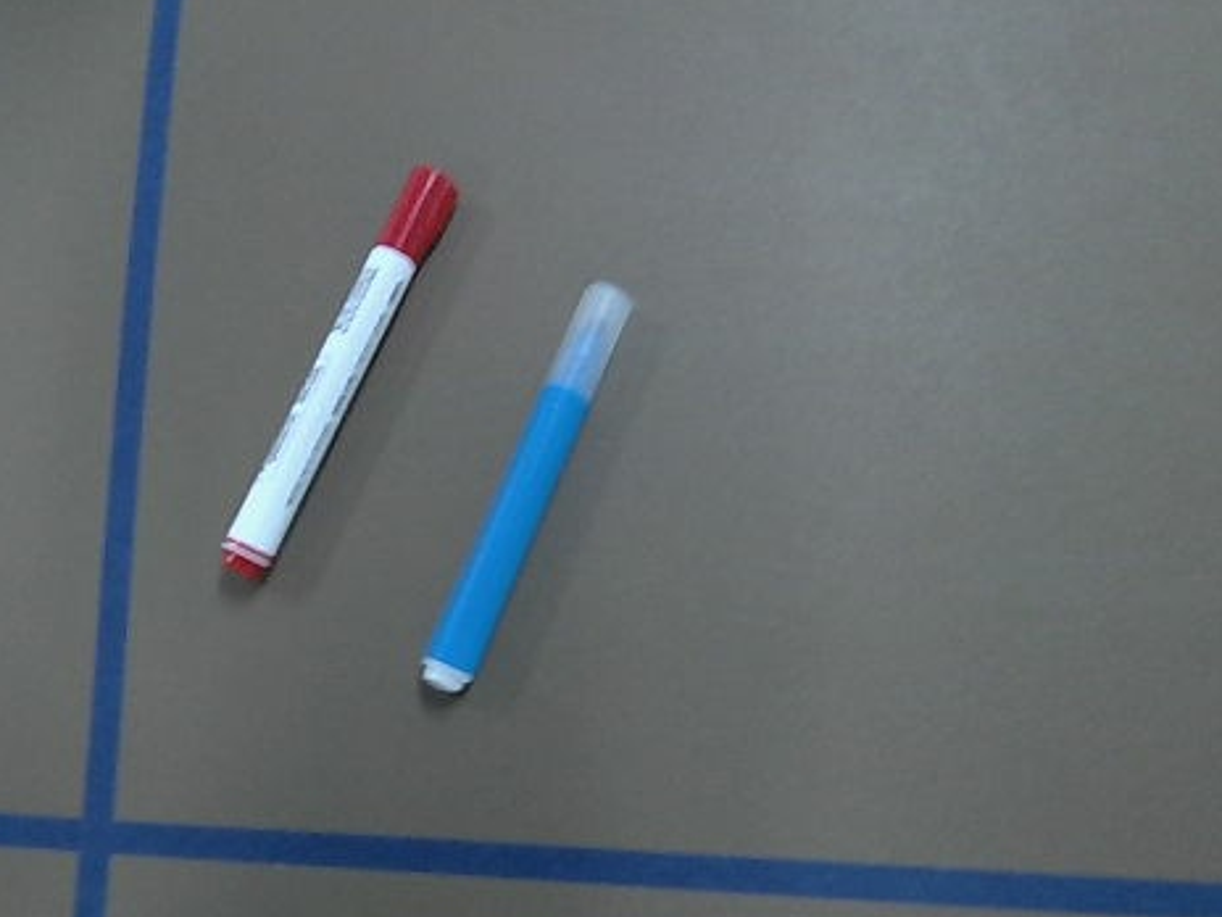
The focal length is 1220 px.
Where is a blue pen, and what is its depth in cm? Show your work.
Position in the image: (475, 604)
Endpoints: (440, 689), (616, 285)
Span in the image = √((616 − 440)² + (689 − 285)²) = 441 px
Real span ≈ 13.4 cm
Depth = focal length × real span / span in the image = 1220 × 13.4 / 441 = 37.1 cm
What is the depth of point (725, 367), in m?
0.37
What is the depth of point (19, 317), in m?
0.41
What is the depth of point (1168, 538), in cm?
33.9
